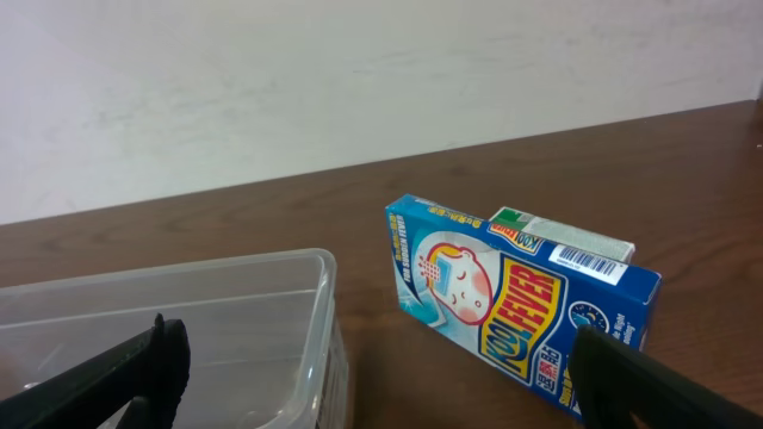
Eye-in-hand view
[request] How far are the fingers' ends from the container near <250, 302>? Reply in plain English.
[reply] About 20.4 cm from the container near <250, 302>.
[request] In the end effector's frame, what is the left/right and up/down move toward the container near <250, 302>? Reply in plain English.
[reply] Move the gripper 9.1 cm left and 10.1 cm down.
